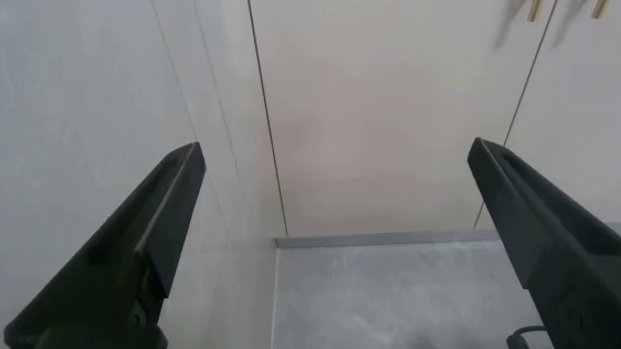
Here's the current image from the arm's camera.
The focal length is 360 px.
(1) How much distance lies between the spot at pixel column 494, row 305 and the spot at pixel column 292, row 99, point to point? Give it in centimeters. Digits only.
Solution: 59.6
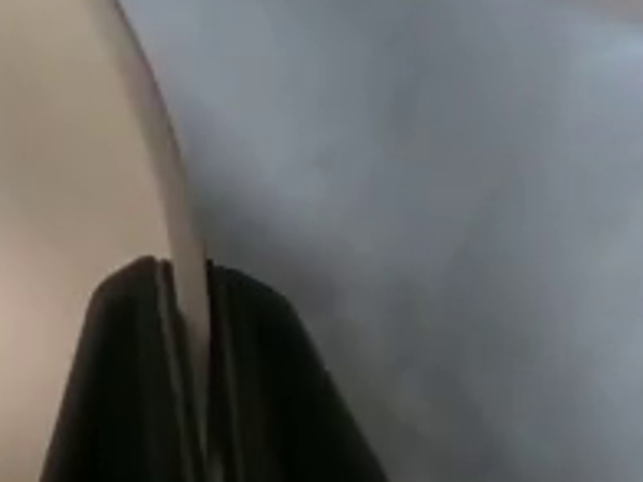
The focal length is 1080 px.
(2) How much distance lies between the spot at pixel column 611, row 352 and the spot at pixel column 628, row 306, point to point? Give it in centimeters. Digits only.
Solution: 2.8
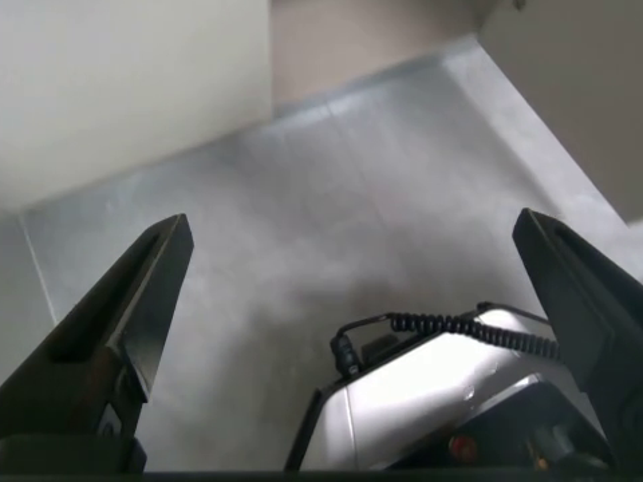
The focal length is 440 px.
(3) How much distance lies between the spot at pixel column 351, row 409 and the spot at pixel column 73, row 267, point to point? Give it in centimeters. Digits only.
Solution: 49.3
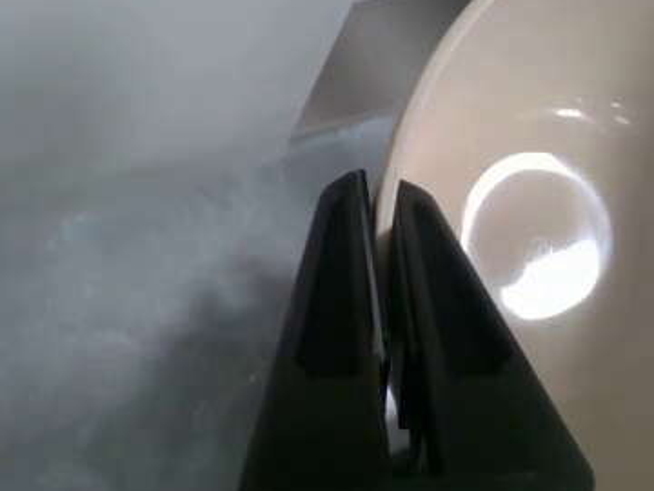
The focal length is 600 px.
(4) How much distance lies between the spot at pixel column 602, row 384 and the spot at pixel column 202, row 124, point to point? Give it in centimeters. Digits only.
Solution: 41.0
